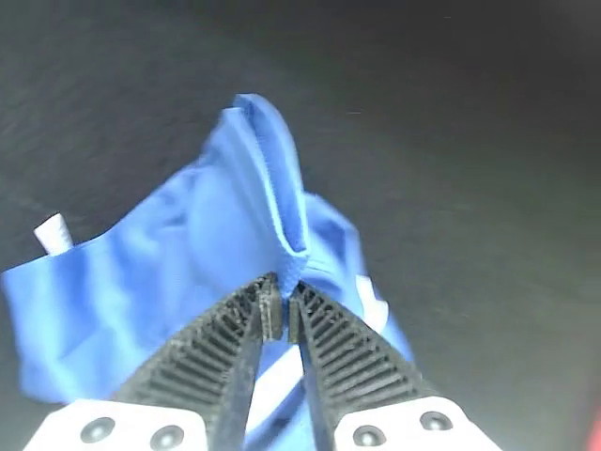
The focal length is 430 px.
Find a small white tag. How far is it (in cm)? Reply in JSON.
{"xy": [53, 234], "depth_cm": 25.8}
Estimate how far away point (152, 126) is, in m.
0.263
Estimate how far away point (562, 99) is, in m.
0.271
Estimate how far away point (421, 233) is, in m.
0.265
